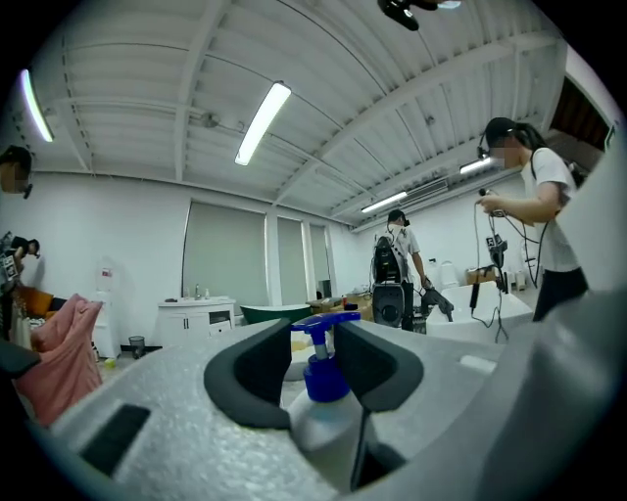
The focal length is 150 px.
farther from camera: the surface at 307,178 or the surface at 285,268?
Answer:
Probably the surface at 285,268.
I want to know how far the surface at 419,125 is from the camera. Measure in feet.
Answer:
Depth: 5.0 feet.
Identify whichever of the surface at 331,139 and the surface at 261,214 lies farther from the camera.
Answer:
The surface at 261,214 is the farther one.
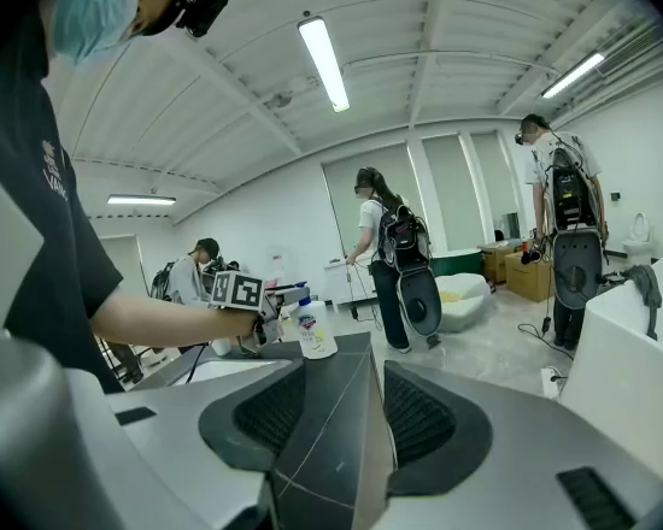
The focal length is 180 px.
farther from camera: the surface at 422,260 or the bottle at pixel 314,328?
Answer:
Probably the surface at 422,260.
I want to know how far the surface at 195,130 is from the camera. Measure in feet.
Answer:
Depth: 5.5 feet.
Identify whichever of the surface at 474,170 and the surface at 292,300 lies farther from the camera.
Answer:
The surface at 474,170 is the farther one.
